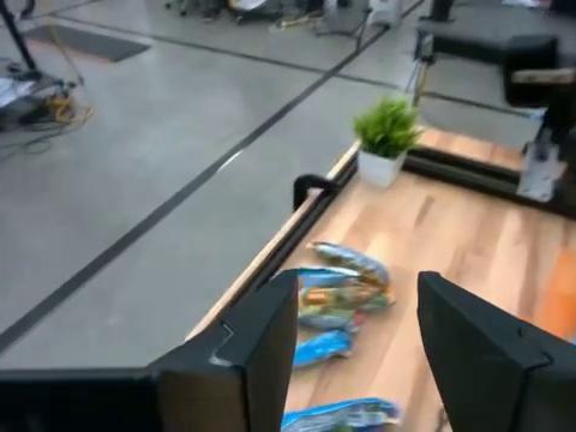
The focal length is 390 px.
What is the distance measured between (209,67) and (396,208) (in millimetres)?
2932

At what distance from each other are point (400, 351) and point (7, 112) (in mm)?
3031

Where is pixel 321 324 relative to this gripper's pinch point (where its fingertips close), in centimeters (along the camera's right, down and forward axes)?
(2.1, 11.1, 35.9)

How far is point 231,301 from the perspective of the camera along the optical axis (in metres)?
0.51

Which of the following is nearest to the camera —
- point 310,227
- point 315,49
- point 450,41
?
point 310,227

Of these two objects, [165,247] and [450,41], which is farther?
[165,247]

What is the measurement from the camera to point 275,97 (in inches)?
108.89

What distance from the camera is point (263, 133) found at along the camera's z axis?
2.42m

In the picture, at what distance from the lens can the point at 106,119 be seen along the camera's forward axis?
2667 millimetres

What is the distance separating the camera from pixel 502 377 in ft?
0.20

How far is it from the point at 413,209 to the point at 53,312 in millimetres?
1482

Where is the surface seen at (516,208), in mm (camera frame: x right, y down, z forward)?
(385, -13, 621)

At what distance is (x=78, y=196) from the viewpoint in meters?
2.09

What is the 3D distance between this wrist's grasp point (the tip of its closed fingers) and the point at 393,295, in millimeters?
418

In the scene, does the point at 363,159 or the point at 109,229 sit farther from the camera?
the point at 109,229

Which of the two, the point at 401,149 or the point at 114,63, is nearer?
the point at 401,149

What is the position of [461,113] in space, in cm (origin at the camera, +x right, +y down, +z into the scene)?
(113.7, -67.3, 245.3)

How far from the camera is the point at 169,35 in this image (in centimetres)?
379.8

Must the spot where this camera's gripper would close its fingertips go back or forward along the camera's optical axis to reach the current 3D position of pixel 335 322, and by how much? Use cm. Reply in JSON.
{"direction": "forward", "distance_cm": 35.5}

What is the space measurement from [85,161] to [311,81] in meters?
1.63

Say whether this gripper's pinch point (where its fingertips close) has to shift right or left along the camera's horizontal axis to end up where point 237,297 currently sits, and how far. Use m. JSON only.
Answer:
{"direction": "left", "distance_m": 0.085}

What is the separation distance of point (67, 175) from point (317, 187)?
78.74 inches

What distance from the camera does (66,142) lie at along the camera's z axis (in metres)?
2.49

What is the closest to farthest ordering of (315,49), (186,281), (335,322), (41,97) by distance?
(335,322) < (186,281) < (41,97) < (315,49)

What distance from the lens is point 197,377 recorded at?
1.69 inches

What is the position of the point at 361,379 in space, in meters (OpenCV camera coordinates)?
(0.084, 0.185, 0.431)

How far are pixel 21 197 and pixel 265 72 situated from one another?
6.075ft
